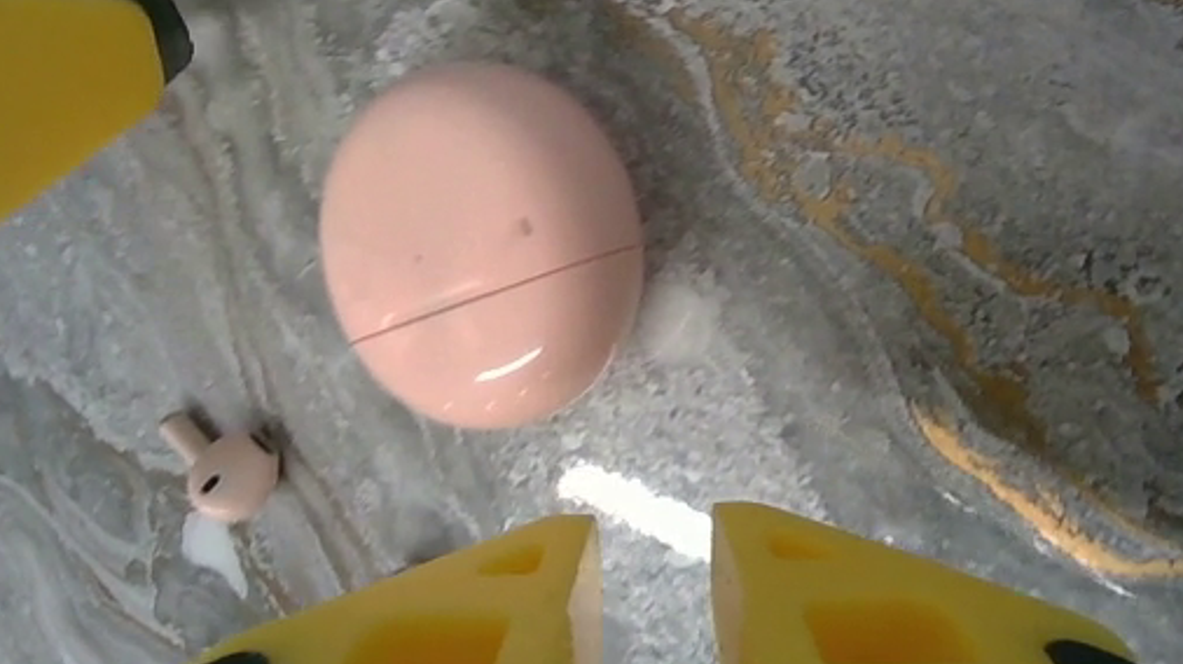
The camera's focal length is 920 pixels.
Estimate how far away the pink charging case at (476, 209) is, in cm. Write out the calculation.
Real size ~ 4.8 cm
Endpoints: (456, 64), (508, 427)
Apparent size = sqrt((508 - 456)**2 + (427 - 64)**2) = 367 px
Depth = focal length * real size / apparent size = 920 * 4.8 / 367 = 12.0 cm
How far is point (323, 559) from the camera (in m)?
0.171
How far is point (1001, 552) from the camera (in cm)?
10.6
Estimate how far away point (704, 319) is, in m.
0.122
